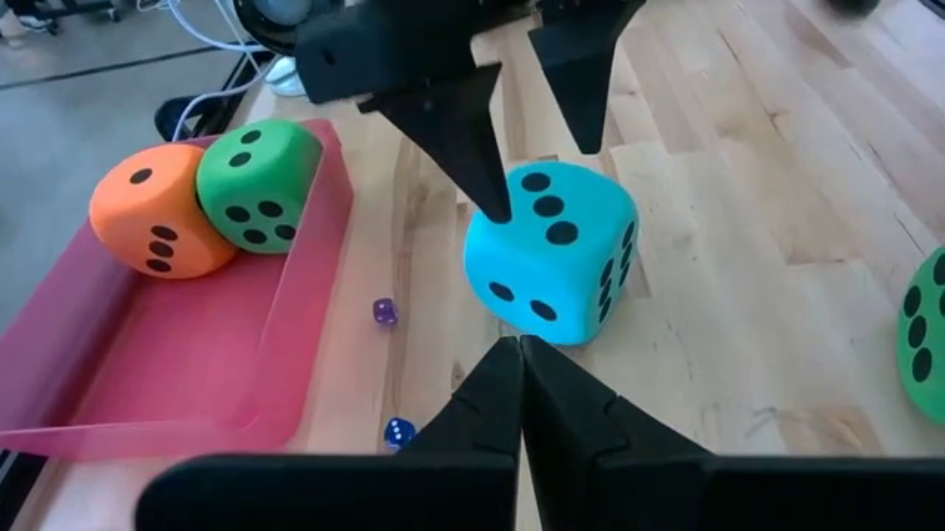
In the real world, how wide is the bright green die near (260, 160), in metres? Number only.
0.080

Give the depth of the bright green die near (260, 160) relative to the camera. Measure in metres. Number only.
0.339

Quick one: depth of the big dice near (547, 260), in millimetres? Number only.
240

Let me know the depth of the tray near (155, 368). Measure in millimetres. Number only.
342

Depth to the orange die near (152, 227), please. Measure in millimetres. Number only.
344

